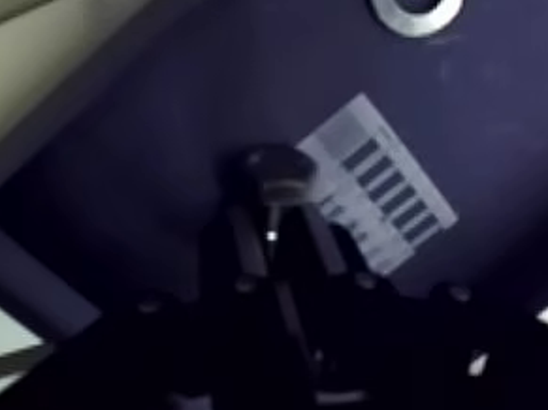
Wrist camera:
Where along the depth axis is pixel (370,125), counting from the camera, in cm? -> about 17.7 cm
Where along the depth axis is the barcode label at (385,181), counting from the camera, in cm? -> about 18.7 cm
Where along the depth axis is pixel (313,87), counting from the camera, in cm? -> about 17.0 cm
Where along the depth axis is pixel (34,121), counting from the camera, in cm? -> about 15.2 cm
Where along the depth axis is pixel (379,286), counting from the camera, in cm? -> about 14.2 cm
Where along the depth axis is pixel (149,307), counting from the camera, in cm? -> about 12.9 cm
